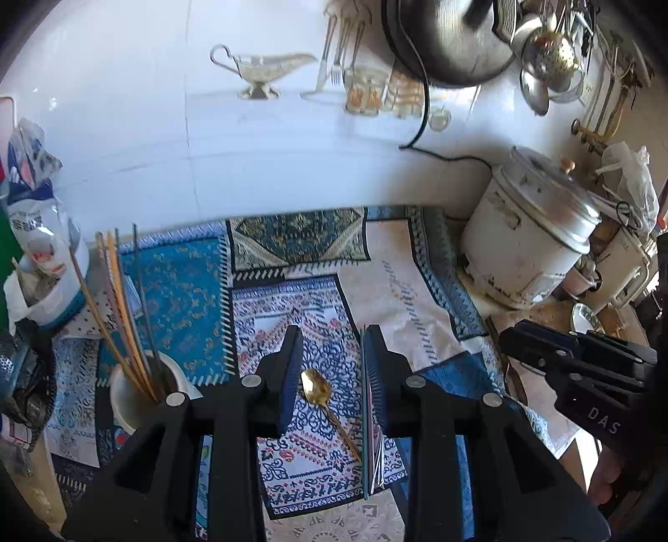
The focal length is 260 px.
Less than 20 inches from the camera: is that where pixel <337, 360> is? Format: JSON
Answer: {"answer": true}
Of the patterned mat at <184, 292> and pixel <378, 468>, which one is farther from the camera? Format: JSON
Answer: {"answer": "patterned mat at <184, 292>"}
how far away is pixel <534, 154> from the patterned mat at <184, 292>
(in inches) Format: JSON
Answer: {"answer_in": 25}
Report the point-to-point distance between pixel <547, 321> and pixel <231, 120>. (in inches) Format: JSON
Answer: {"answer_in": 27}
